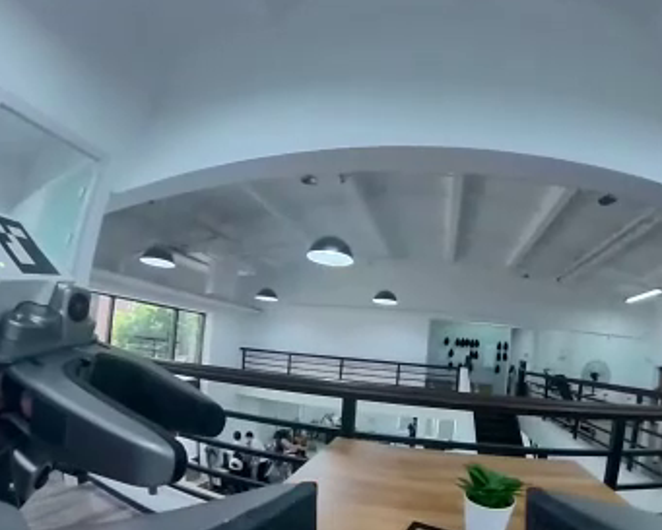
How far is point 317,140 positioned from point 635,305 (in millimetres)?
7064

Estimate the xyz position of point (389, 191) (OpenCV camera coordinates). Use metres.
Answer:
(0.827, -1.121, 4.454)

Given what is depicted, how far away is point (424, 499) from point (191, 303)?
7185mm

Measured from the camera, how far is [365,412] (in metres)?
5.317

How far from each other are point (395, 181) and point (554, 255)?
343.5 cm

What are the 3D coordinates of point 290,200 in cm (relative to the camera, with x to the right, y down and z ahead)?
(-65.0, -101.2, 491.6)

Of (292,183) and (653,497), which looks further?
(292,183)

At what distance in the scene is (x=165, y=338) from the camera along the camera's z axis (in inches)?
259.86

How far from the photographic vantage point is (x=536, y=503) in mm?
52

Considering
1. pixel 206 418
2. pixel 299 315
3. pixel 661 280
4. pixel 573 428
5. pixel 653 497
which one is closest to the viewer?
pixel 206 418

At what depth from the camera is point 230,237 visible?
6.040 m

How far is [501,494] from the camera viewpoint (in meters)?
0.379

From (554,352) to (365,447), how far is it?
5903 mm

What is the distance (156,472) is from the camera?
108mm

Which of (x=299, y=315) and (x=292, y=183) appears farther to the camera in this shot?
(x=299, y=315)

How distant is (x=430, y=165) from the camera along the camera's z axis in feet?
4.954

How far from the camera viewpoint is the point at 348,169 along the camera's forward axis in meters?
1.698

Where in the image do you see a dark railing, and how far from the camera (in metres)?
[645, 410], 0.684 metres
